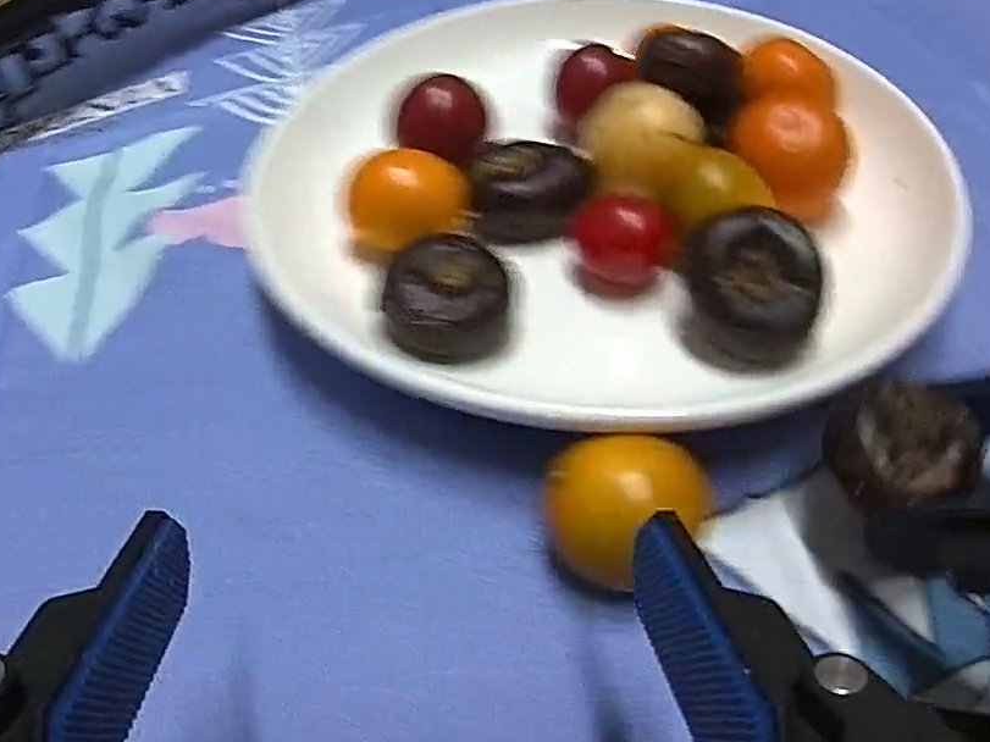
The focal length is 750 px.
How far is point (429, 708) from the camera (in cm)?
15.5
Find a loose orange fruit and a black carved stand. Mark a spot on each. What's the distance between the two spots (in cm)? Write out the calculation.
Loose orange fruit: pixel (624, 505), depth ≈ 15.1 cm
Black carved stand: pixel (127, 9), depth ≈ 42.1 cm
Gap in the image plane ≈ 32.9 cm
Depth gap = 42.1 - 15.1 = 27.0 cm
Distance = √(gap in the image plane² + depth gap²) = √(32.9² + 27.0²) = 42.6 cm
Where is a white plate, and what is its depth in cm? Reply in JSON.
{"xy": [927, 265], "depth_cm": 18.7}
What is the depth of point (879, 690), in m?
0.067
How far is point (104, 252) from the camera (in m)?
0.309
